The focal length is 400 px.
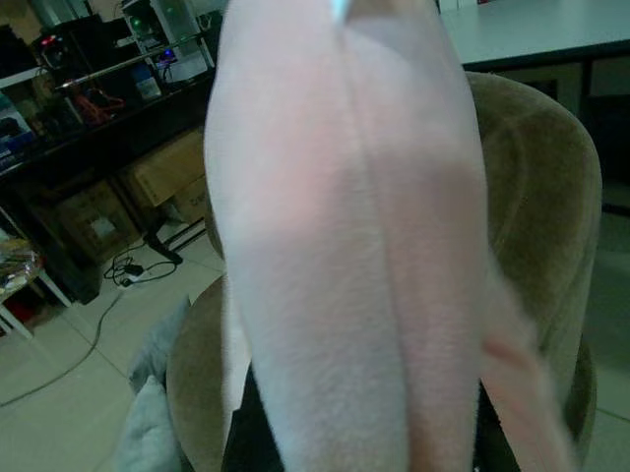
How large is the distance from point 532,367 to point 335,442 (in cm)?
7.7

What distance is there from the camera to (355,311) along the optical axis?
6.7 cm

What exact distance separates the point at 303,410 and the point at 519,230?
1.358ft

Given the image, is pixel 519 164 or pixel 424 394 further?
pixel 519 164

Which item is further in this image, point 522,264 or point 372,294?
point 522,264

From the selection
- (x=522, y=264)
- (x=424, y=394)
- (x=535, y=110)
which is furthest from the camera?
(x=535, y=110)

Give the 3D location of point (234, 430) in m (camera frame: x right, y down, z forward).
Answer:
(-0.014, 0.034, 0.069)

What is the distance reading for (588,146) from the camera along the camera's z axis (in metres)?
0.455

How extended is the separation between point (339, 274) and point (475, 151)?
0.143 ft

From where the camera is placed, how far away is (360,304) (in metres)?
0.067

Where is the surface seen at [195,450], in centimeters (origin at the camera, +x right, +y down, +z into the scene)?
(-18.5, 34.0, 61.3)

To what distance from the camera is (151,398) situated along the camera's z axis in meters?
0.783

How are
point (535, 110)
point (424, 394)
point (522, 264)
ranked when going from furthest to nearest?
point (535, 110), point (522, 264), point (424, 394)

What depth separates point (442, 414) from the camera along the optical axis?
6.5cm

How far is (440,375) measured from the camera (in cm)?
6.7

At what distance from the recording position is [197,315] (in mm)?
884

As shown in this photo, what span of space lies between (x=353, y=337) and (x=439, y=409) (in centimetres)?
1.8

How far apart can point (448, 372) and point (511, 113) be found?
55.8 centimetres

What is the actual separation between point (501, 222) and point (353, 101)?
42.1 centimetres

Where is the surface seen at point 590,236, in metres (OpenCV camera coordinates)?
(0.272, 0.004, 0.389)

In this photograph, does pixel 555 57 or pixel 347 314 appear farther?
pixel 555 57

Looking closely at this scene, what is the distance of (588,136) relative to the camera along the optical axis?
1.549ft

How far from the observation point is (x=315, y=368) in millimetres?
67
